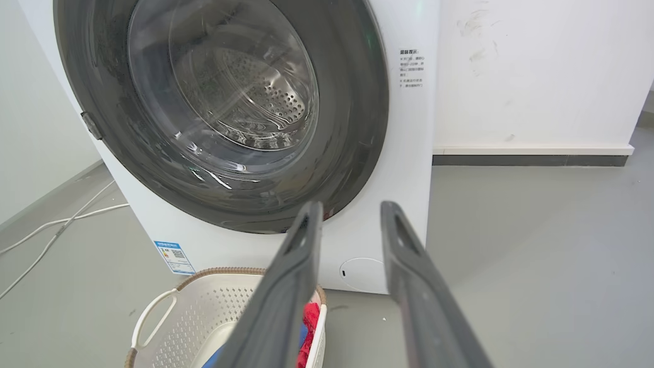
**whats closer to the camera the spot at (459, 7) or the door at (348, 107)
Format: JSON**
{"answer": "door at (348, 107)"}

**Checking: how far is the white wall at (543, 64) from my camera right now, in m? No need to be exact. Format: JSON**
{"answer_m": 0.85}

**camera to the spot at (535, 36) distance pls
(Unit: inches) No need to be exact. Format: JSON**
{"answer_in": 32}

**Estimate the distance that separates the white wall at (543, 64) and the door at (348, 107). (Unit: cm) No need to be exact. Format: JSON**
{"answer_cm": 79}

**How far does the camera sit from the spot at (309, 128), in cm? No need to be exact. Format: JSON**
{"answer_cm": 47}

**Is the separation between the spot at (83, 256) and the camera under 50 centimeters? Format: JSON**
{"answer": false}

